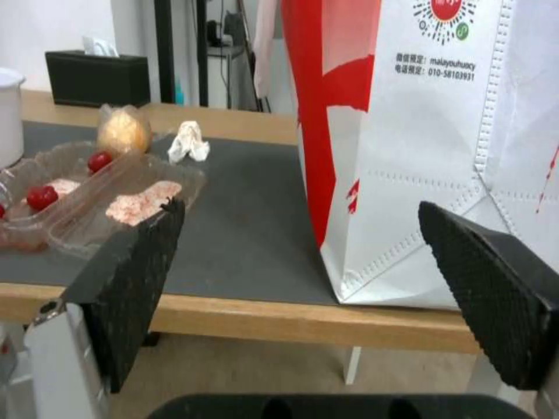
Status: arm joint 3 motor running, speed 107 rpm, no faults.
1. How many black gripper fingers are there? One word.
Two
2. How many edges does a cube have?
A cube has twelve edges.
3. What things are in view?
A red and white bag, a clear plastic container with small red fruits, a round yellow item in clear wrapping, a crumpled tissue, a black tissue box, a white container and a table.
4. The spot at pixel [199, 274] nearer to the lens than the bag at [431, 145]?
no
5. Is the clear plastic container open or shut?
Open
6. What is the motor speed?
107 rpm
